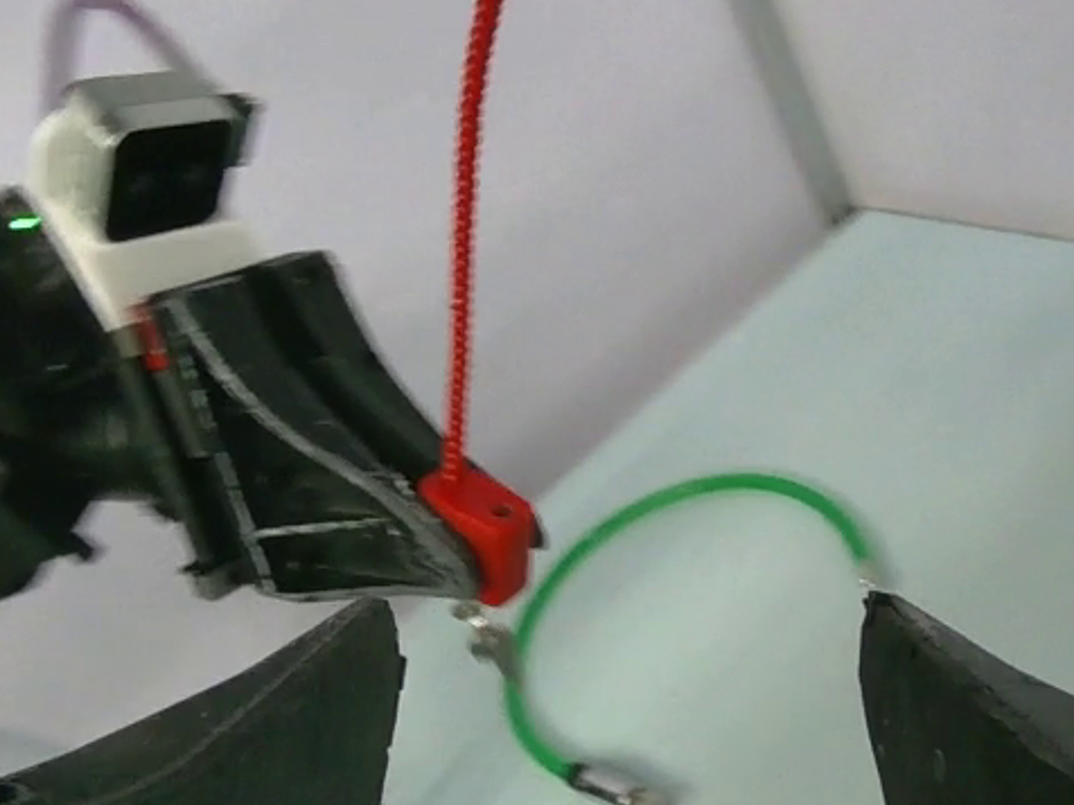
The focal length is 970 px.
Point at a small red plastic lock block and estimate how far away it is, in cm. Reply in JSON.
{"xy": [474, 506], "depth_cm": 27.8}
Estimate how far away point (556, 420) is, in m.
0.963
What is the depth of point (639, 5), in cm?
85.7
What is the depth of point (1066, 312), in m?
0.737
